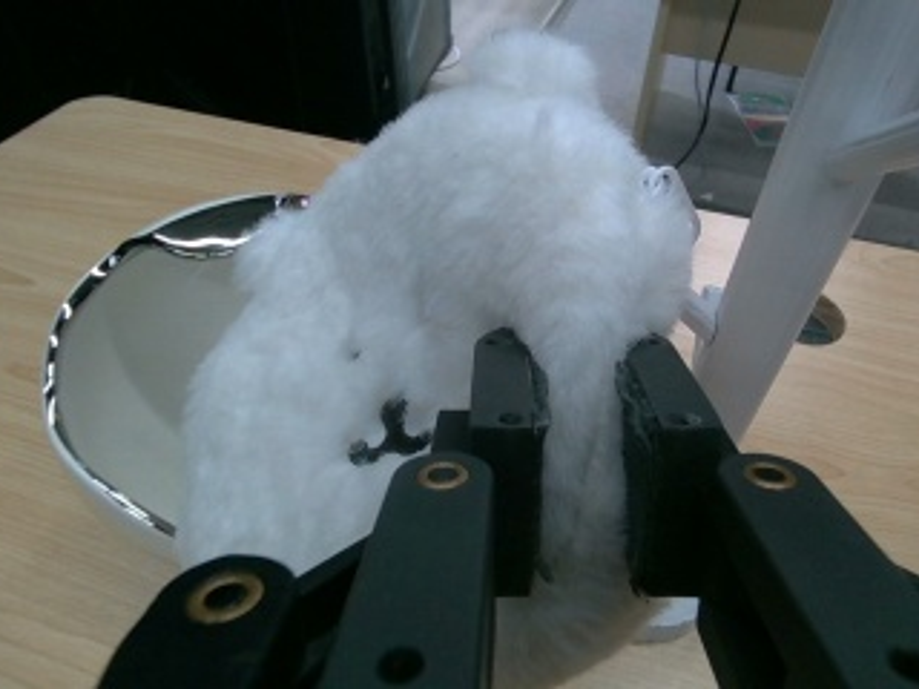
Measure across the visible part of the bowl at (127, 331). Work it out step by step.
Actual span ≈ 9.4 cm
Edge pixels: (89, 488), (201, 205)
Span in the image = √((201 − 89)² + (488 − 205)²) = 304 px
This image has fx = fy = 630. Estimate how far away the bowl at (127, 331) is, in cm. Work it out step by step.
Depth = focal length × actual span ÷ span in the image = 630 × 9.4 ÷ 304 = 19.5 cm
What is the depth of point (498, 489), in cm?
7.5
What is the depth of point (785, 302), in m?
0.146
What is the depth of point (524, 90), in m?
0.110
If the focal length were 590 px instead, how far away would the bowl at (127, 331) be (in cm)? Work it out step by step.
Depth = focal length × actual span ÷ span in the image = 590 × 9.4 ÷ 304 = 18.2 cm
